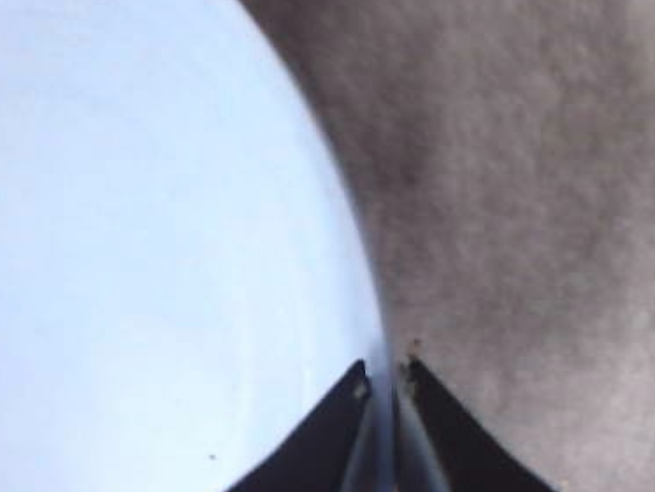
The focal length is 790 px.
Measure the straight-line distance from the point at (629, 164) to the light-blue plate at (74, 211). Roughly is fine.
0.13 m.
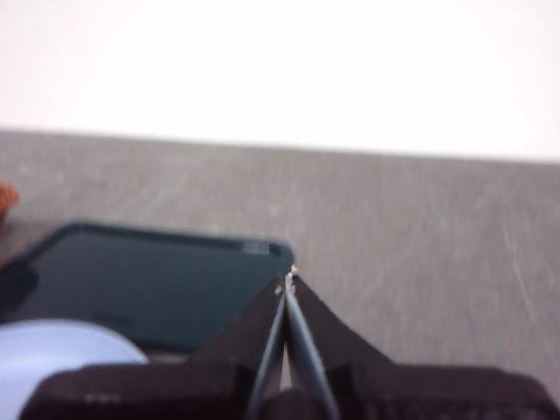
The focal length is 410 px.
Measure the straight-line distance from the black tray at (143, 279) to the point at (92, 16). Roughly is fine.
0.58 m.
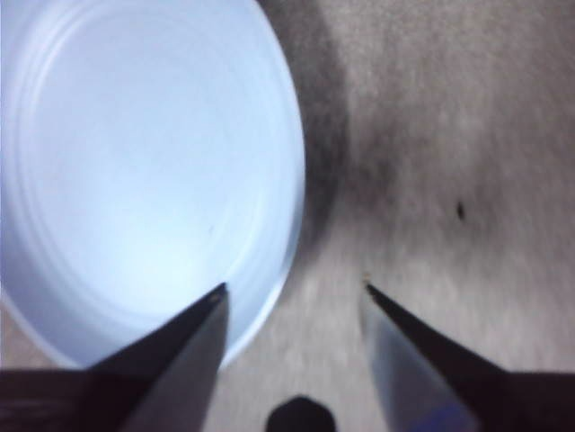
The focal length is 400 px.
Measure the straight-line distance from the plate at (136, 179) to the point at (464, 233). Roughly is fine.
0.14 m.
